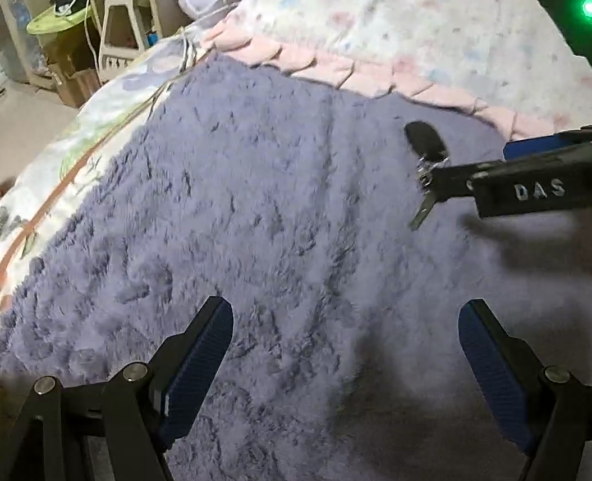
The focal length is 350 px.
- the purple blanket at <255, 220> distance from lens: 26.3 cm
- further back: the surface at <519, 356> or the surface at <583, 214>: the surface at <583, 214>
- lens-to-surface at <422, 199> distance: 26.9 cm
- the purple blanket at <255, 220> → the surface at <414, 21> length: 31.3 cm
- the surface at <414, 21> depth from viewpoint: 34.0 cm
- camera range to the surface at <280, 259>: 24.4 cm
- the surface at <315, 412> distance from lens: 18.9 cm
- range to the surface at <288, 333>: 21.6 cm
